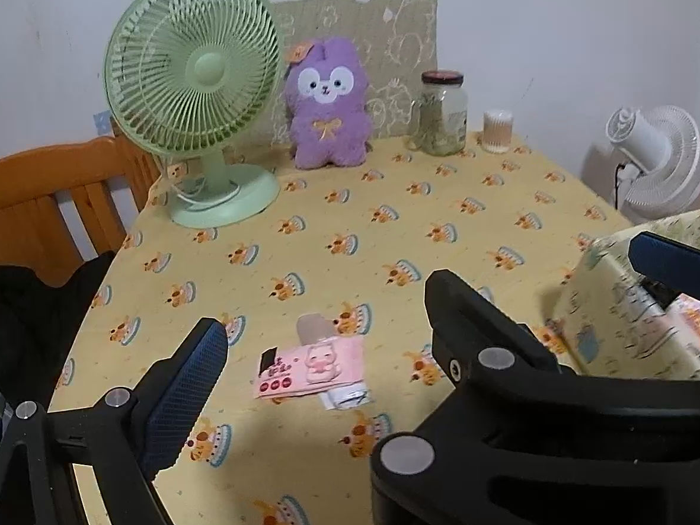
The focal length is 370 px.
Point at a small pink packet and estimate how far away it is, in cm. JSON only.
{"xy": [333, 362], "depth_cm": 24.8}
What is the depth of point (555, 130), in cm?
75.7
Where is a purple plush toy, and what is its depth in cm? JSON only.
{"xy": [326, 84], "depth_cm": 55.0}
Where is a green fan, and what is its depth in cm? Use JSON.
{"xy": [191, 63], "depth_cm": 31.6}
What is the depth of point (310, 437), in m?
0.222
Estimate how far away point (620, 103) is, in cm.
74.7
